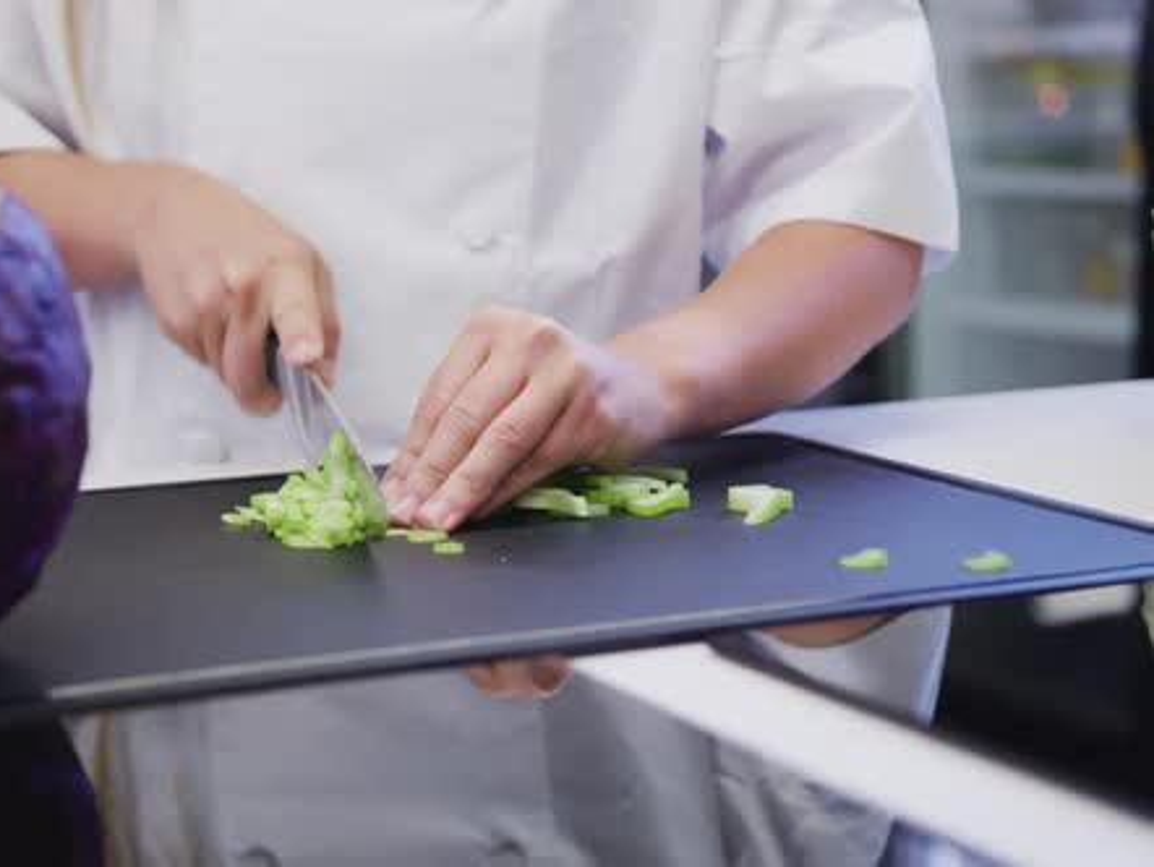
From where the picture was taken, the knife at [319, 419] is about 1.62 m away.
